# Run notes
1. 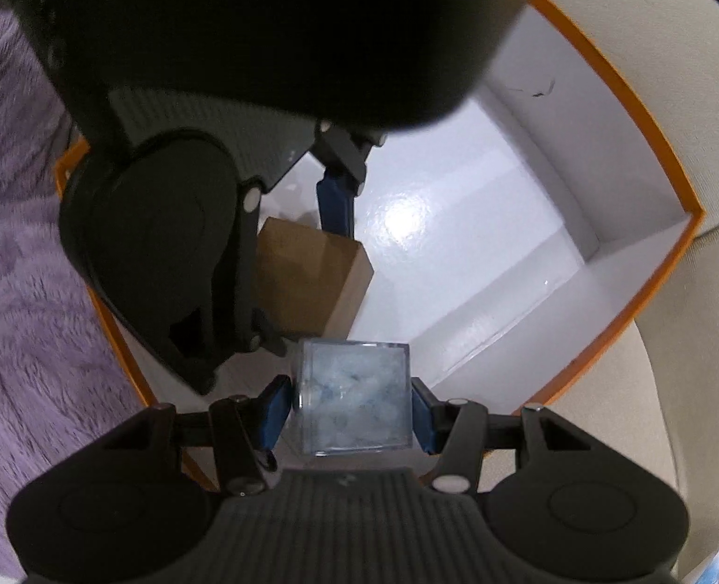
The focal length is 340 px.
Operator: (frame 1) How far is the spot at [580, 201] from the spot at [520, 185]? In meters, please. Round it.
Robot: 0.05 metres
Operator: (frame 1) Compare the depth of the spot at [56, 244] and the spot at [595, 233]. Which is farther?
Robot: The spot at [595, 233]
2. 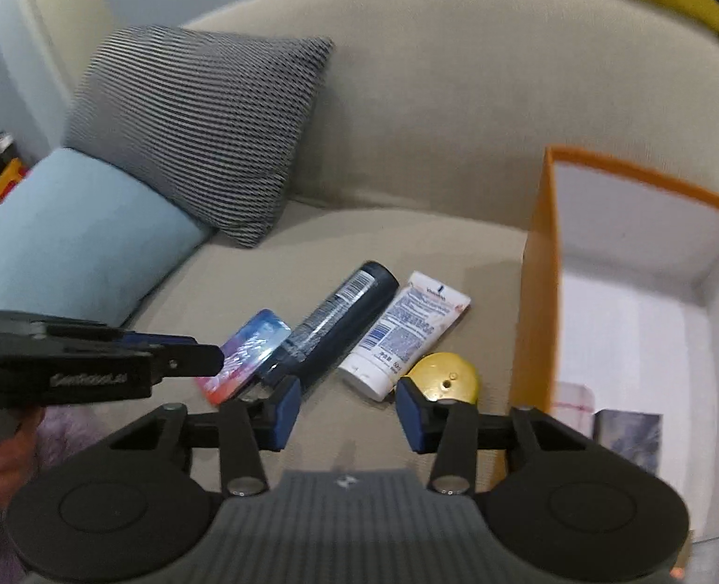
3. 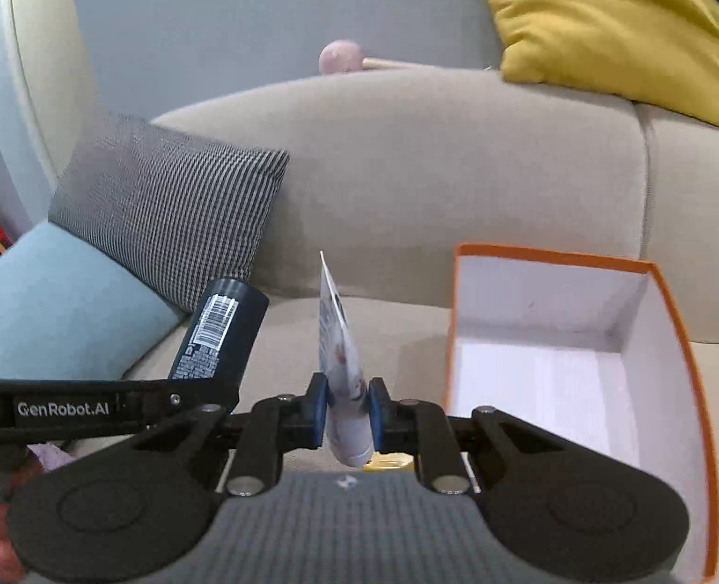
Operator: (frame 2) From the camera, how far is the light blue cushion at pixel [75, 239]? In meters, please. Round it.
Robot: 0.32 metres
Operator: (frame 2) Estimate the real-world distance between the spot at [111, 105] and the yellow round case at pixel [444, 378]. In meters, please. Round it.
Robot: 0.54 metres
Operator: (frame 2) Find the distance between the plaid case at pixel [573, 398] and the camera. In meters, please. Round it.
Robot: 0.20 metres
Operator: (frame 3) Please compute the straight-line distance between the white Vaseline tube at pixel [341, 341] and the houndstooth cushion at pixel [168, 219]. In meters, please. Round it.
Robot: 0.41 metres
